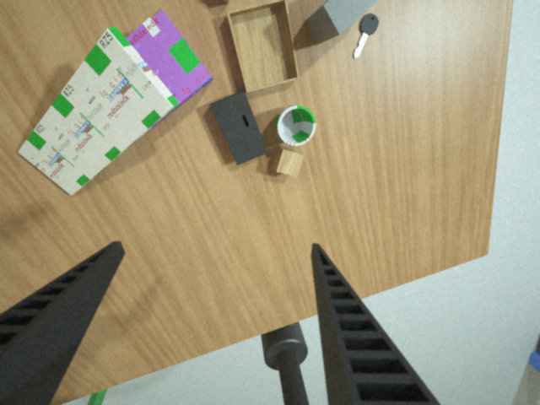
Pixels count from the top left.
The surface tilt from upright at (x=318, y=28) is 0 degrees.
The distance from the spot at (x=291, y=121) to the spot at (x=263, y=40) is 0.100 m.
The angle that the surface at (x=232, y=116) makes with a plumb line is 90 degrees.
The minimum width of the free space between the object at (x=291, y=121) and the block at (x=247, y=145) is 0.020 m.
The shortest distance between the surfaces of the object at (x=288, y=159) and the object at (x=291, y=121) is 0.009 m.
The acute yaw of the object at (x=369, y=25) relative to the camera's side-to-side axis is 69 degrees.
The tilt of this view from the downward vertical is 25 degrees.
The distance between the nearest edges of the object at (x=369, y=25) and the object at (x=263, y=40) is 0.079 m.
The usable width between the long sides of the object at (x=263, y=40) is 0.063 m.
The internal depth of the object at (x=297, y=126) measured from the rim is 0.036 m.
